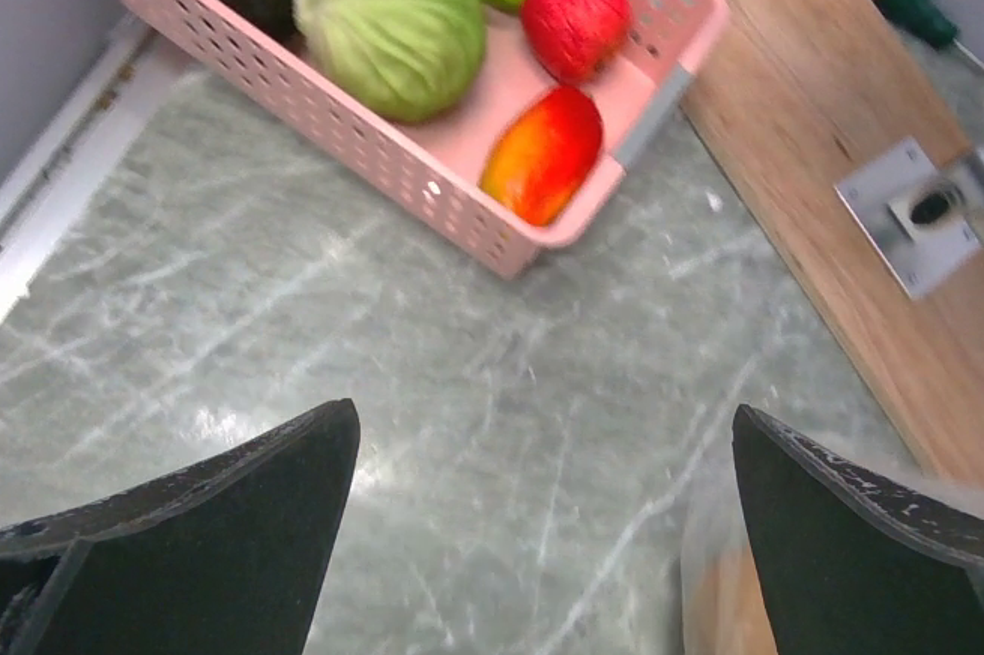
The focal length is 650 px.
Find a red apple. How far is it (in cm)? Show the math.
Position in the image: (573, 20)
Edges: (525, 31), (627, 31)
Size in the image = 627 - 525 = 102 px
Physical size ≈ 6.2 cm
Distance = focal length * physical size / size in the image = 650 * 6.2 / 102 = 39.5 cm
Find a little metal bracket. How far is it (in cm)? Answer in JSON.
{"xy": [920, 209], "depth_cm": 43.8}
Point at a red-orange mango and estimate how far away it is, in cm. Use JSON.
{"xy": [544, 156], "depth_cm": 35.8}
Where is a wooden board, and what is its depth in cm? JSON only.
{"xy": [914, 310], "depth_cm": 46.1}
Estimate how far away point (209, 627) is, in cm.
8.9
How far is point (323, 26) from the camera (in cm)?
32.0
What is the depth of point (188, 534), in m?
0.084
